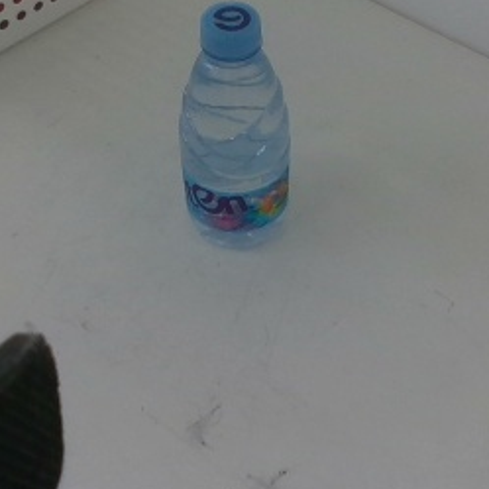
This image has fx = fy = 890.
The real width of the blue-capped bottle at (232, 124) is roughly 6 cm.
